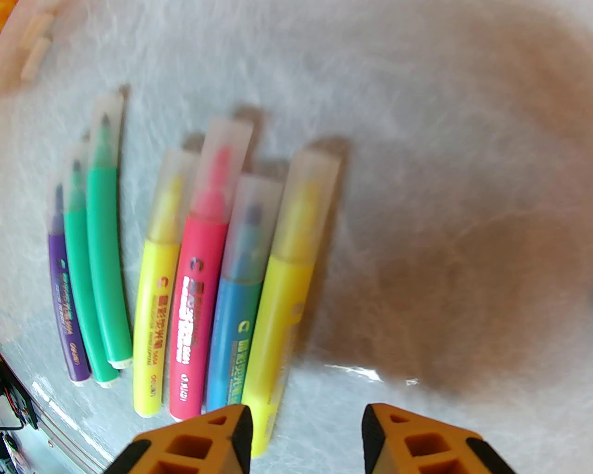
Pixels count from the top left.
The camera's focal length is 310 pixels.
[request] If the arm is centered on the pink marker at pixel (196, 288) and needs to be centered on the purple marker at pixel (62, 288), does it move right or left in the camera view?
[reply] Left.
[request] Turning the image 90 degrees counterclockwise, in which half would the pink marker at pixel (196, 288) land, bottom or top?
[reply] Bottom.
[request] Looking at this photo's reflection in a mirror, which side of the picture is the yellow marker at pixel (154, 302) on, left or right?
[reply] Right.
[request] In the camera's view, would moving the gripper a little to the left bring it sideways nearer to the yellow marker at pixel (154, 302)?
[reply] Yes.
